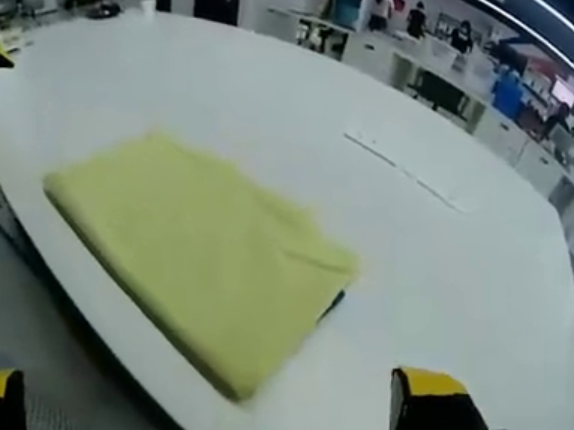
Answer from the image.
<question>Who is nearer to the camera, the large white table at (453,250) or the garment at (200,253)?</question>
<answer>garment</answer>
